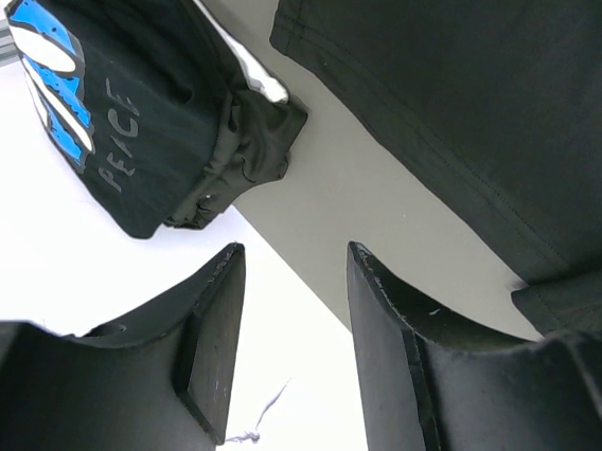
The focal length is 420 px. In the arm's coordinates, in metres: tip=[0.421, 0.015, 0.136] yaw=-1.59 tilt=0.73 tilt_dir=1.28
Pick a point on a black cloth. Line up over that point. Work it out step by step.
Black cloth: at (475, 56)
Going straight down, the gripper lands at: (438, 127)
Error right in the picture: about 0.010 m
Error up in the picture: about 0.040 m
Picture right, in the arm's axes = (cos(yaw), sin(yaw)) = (cos(-1.59), sin(-1.59)) = (-0.019, -1.000)
Picture up, in the arm's axes = (-sin(yaw), cos(yaw)) = (1.000, -0.019)
Move = error right * picture right + error up * picture up = 0.010 * (-0.019, -1.000) + 0.040 * (1.000, -0.019) = (0.040, -0.011) m
New position = tip + move = (0.421, 0.015) + (0.040, -0.011) = (0.461, 0.004) m
Length of the move = sqrt(0.040^2 + (-0.011)^2) = 0.041 m
Lined up before moving (within 0.02 m)? 0.041 >= 0.02, so no
